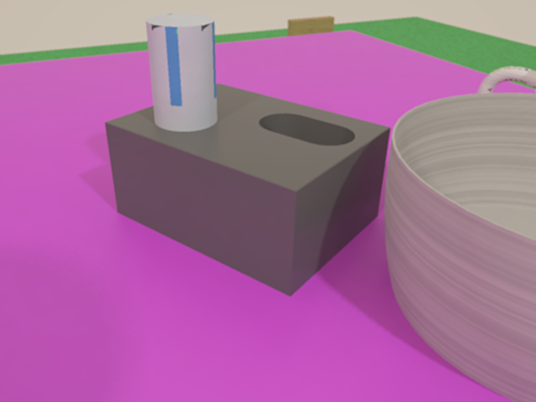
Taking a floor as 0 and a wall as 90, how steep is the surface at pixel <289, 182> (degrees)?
1°
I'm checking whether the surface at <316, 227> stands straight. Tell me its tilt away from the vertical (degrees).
0°
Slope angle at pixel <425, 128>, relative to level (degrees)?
89°
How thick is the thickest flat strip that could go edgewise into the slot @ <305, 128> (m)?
0.031 m
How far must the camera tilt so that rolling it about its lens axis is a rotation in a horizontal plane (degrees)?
60°
